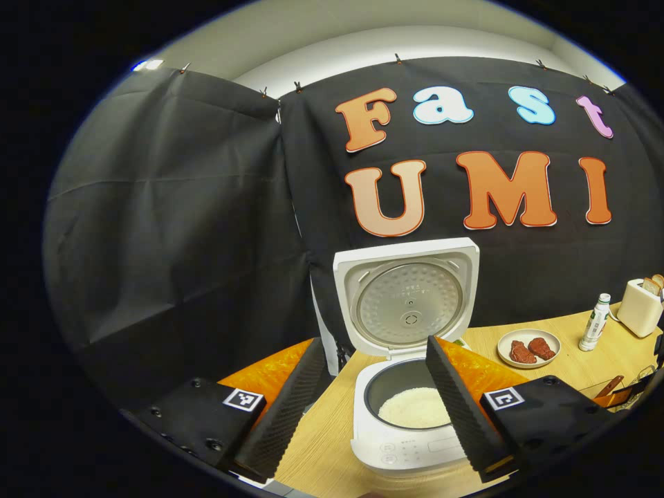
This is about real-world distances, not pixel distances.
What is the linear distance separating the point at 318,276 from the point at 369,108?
962 millimetres

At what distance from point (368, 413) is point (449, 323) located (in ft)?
0.813

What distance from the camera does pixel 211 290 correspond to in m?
0.630

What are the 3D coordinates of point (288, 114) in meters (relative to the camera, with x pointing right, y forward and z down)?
(-0.288, 1.033, -0.862)

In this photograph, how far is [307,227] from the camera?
42.64 inches

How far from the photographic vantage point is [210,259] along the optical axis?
645 millimetres

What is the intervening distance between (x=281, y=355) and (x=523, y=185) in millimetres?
839

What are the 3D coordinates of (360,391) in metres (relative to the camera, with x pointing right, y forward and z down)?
(0.037, 0.317, 0.288)

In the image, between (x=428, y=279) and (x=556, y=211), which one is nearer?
(x=428, y=279)

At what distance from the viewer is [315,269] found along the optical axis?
1125 mm

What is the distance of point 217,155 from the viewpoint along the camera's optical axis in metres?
0.700

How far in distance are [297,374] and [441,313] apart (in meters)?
0.345

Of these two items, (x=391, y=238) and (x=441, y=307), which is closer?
(x=441, y=307)

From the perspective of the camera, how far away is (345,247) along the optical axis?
3.407 feet

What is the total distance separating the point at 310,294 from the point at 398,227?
0.599m

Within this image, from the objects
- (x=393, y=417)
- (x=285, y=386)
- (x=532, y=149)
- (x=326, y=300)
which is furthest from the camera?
(x=326, y=300)

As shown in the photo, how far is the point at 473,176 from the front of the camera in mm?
604

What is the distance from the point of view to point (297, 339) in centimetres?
97.3

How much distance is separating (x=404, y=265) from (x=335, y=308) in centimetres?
86.7

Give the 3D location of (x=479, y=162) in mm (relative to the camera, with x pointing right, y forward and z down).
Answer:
(489, 579, -346)

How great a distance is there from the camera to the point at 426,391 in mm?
354

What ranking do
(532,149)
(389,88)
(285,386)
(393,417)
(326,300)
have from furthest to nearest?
1. (326,300)
2. (389,88)
3. (532,149)
4. (393,417)
5. (285,386)

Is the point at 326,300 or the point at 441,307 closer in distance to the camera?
the point at 441,307
